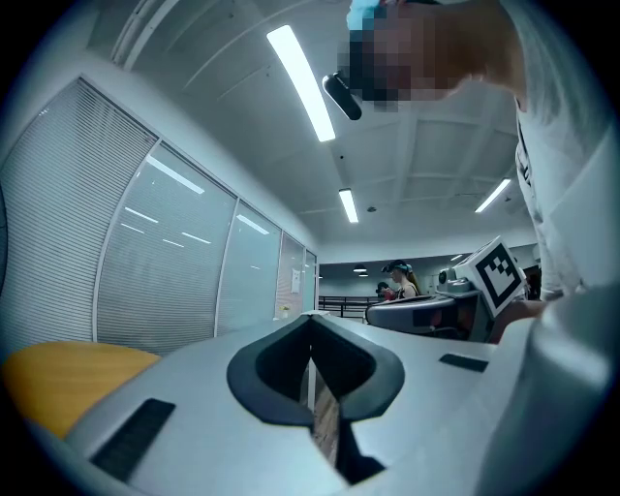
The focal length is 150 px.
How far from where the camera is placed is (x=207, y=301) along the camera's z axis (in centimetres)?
123.6

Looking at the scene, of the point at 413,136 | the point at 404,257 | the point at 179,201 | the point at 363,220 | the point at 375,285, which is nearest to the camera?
the point at 179,201

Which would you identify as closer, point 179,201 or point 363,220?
point 179,201

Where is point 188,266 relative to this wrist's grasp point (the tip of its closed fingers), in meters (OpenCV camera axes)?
(-1.113, 0.116, 0.980)

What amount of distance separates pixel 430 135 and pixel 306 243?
3322 mm

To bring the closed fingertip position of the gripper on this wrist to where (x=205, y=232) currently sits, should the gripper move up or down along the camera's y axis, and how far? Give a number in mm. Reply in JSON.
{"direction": "up", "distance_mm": 204}

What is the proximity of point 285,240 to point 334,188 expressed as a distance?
5.015 feet

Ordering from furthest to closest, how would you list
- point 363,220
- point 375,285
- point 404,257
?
1. point 375,285
2. point 363,220
3. point 404,257

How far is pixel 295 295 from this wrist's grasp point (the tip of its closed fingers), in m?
2.91

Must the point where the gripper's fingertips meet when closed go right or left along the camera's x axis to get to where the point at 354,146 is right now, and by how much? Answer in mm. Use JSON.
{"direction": "right", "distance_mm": 731}

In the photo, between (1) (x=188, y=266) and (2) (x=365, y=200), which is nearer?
(1) (x=188, y=266)

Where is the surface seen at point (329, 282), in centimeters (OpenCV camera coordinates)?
(70.0, 130.7, 545.7)

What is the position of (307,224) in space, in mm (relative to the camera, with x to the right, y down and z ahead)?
(-94, -587, 3571)

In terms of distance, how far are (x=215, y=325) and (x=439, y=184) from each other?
4874 millimetres

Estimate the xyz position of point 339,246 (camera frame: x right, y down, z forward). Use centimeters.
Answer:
(78.0, -4.2, 402.1)

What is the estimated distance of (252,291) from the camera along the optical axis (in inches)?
71.59

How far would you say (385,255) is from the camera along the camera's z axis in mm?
3613

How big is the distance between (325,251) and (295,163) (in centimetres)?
243.8

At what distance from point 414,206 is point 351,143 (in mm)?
2609

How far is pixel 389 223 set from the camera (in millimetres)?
3756

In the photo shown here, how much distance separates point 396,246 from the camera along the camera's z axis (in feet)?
11.72

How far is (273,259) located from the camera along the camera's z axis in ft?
7.51

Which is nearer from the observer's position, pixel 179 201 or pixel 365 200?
pixel 179 201

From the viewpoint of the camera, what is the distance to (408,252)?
3.46 meters

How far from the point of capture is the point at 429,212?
136.07 inches

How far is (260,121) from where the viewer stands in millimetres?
1678

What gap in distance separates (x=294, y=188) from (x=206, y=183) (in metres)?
1.99
